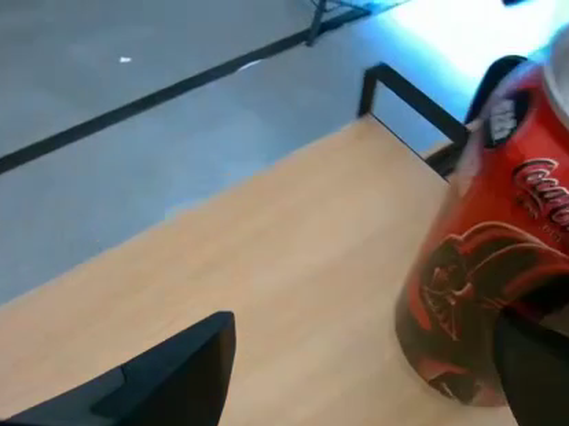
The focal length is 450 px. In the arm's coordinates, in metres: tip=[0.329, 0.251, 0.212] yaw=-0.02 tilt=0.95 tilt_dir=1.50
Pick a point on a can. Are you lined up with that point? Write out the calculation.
Can: at (566, 206)
Spot straight below the gripper: (336, 409)
Gap right in the picture ≈ 0.037 m
Gap up in the picture ≈ 0.012 m
Picture right, in the arm's axes = (cos(yaw), sin(yaw)) = (cos(-0.02), sin(-0.02)) = (1.000, -0.020)
Picture up, in the arm's axes = (-sin(yaw), cos(yaw)) = (0.020, 1.000)
Move = gap right × picture right + gap up × picture up = 0.037 × (1.000, -0.020) + 0.012 × (0.020, 1.000) = (0.037, 0.011) m
New position = tip + move = (0.329, 0.251) + (0.037, 0.011) = (0.366, 0.262) m
Length of the move = √(0.037² + 0.011²) = 0.039 m
Lined up (within 0.02 m)? 0.039 ≥ 0.02, so no
